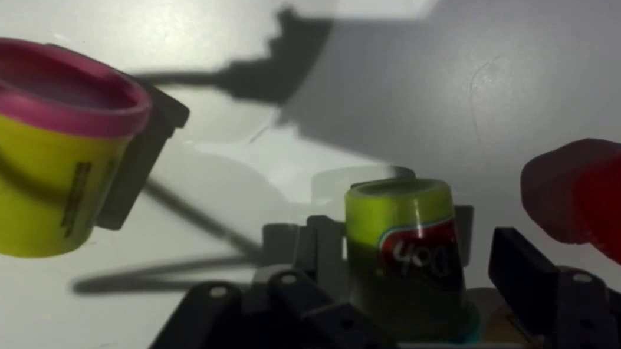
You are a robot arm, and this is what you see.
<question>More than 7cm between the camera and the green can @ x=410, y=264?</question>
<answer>yep</answer>
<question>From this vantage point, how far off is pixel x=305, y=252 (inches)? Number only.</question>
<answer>5</answer>
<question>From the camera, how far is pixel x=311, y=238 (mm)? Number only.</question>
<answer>148</answer>
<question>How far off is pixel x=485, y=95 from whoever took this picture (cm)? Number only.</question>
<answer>17</answer>
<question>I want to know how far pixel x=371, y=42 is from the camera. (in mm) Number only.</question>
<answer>159</answer>
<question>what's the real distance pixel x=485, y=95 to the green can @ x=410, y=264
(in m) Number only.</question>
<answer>0.07</answer>
